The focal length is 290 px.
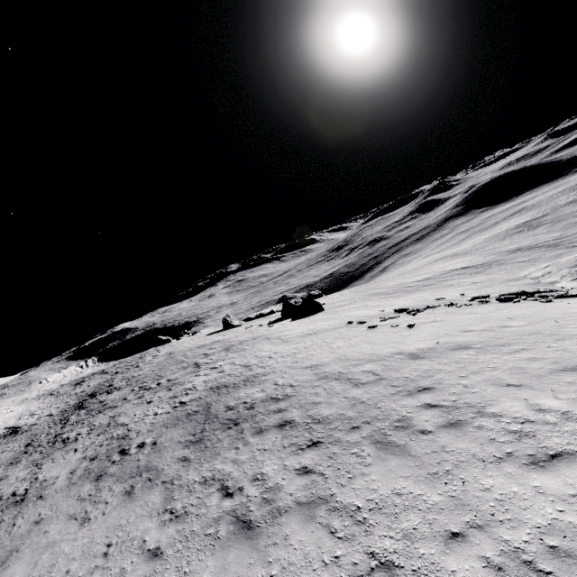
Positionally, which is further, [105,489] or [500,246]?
[500,246]

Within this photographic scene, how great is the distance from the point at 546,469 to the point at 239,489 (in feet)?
23.8

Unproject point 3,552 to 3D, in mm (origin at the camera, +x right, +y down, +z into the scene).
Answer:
(-10014, 9255, 10125)

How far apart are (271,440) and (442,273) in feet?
143

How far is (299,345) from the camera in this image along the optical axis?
68.1 ft

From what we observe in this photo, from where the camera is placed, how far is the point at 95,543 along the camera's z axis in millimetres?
8469

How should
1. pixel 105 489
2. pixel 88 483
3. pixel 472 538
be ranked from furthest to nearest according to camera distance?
pixel 88 483 > pixel 105 489 > pixel 472 538

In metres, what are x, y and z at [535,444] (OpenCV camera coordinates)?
(5.20, 3.30, 6.08)

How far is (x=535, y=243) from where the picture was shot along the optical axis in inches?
1763

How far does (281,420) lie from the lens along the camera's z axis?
11.1 m

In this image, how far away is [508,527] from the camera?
185 inches

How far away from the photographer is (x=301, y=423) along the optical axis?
10.4 m

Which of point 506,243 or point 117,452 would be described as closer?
point 117,452

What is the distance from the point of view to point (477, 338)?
13.2 meters

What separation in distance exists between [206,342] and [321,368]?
25.2m

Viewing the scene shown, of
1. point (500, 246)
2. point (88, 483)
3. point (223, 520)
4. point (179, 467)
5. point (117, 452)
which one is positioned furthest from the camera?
point (500, 246)

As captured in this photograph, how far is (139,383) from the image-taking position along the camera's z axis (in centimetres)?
2819

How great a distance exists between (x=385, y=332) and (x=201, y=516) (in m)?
14.1

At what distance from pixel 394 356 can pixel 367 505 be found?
822cm

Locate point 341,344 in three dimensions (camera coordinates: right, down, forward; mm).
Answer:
(3296, 3522, 18031)

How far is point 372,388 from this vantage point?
435 inches

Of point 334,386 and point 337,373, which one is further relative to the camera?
point 337,373

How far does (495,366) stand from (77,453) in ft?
71.3
